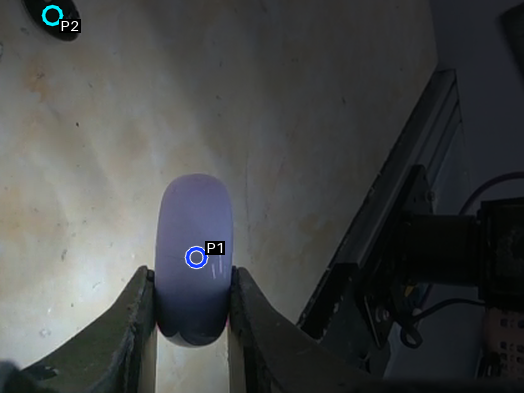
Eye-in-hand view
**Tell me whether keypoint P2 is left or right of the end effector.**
left

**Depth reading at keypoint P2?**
163 mm

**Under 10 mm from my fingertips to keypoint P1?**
no

